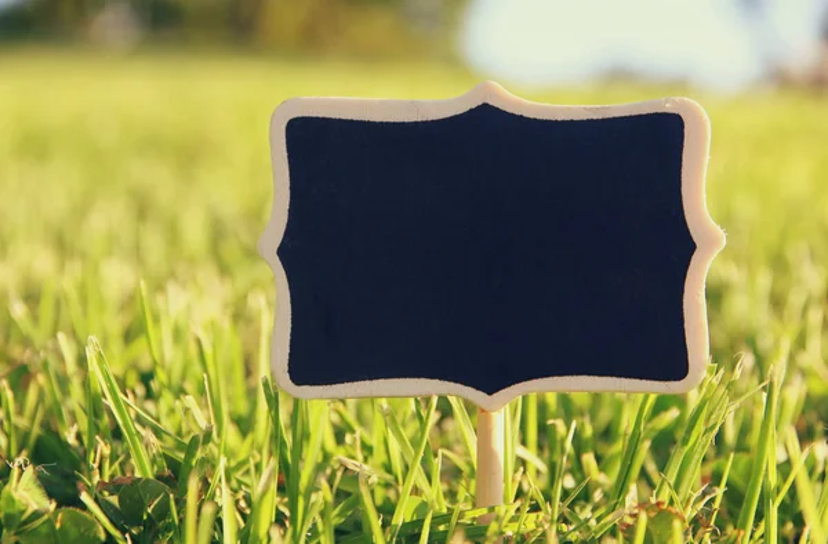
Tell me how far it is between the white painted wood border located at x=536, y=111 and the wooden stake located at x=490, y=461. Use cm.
7.7cm

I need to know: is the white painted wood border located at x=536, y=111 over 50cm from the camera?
nope

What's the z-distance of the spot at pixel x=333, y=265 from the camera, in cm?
29.2cm

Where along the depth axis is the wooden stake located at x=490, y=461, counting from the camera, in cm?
29.6cm

